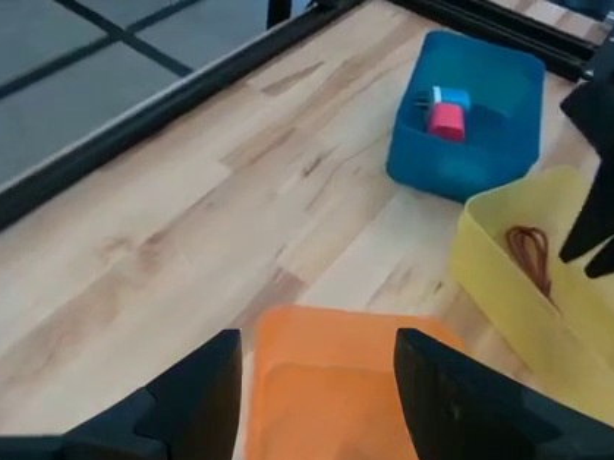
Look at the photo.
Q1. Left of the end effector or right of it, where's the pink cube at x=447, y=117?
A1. Right

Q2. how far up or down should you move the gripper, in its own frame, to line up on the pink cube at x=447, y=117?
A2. Up 35 mm

